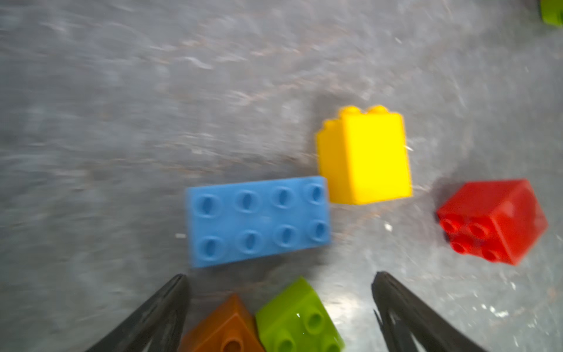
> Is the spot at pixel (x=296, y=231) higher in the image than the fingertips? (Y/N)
Y.
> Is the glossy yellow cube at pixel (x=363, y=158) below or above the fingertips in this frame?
In the frame, the glossy yellow cube at pixel (x=363, y=158) is above the fingertips.
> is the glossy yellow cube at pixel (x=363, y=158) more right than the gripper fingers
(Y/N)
Y
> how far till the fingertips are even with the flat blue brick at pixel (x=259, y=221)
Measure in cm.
0.7 cm ahead.
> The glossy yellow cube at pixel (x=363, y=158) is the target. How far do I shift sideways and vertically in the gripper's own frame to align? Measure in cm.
It's 3.8 cm to the right and 5.4 cm up.
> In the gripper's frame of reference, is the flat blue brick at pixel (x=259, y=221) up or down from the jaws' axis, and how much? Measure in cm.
The gripper's vertical error to the flat blue brick at pixel (x=259, y=221), expressed in its own frame, is 3.3 cm up.
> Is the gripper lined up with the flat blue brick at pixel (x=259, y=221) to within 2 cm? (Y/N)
N
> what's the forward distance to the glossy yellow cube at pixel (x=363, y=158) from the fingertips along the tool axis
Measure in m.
About 0.022 m.
